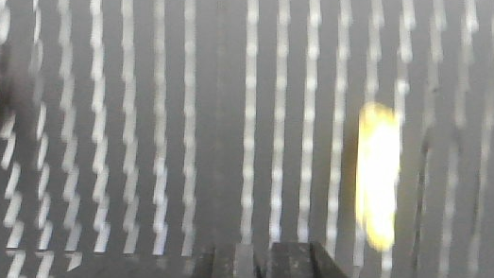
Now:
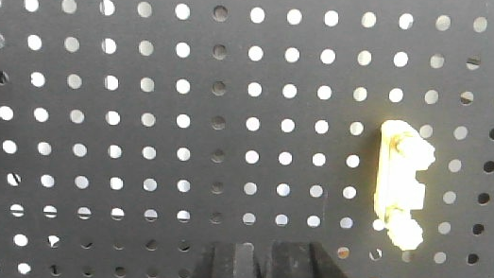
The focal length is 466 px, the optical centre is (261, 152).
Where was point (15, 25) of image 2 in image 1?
[45, 63]
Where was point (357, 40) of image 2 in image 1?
[333, 73]
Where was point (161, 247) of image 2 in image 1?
[165, 257]
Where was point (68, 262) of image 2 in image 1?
[82, 272]
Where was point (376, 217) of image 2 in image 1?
[356, 227]
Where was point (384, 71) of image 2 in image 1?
[358, 99]
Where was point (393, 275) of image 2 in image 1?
out of view
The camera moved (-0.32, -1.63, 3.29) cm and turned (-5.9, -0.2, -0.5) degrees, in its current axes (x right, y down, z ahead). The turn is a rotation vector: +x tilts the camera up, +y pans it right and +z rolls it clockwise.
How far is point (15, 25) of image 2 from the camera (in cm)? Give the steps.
Same point in image 1: (45, 63)
Lens distortion: small
Without the rotation = (45, 63) rotated by (5.9, 0.2, 0.5) degrees = (42, 10)
Parallax in x = 42 - 15 = 27 px
Pixels from centre = 42 - 261 = -219 px
Depth = (focal length · move right - pixels from centre · move ahead) / parallax = (466 · (-0.32) - (-219) · 3.29) / 27 = (-149.12 - (-720.51)) / 27 = 571.39 / 27 = 21.2 cm
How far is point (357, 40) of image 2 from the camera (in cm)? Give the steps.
Same point in image 1: (333, 73)
Lens distortion: small
Without the rotation = (333, 73) rotated by (5.9, 0.2, 0.5) degrees = (337, 23)
Parallax in x = 337 - 357 = -20 px
Pixels from centre = 337 - 261 = 76 px
Depth = (focal length · move right - pixels from centre · move ahead) / parallax = (466 · (-0.32) - 76 · 3.29) / (-20) = (-149.12 - 250.04) / (-20) = -399.16 / (-20) = 20.0 cm
